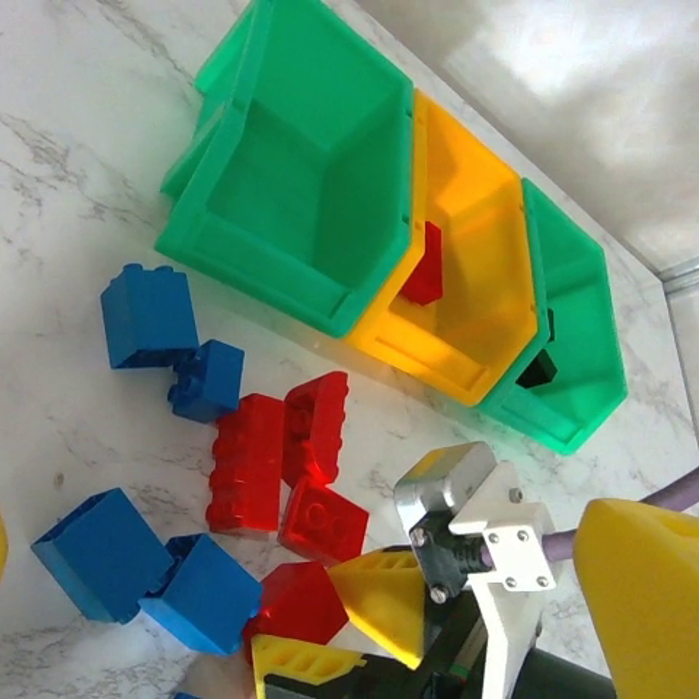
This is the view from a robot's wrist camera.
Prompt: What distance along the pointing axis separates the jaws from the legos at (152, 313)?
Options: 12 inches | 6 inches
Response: 6 inches

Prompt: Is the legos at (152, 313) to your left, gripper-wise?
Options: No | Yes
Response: Yes

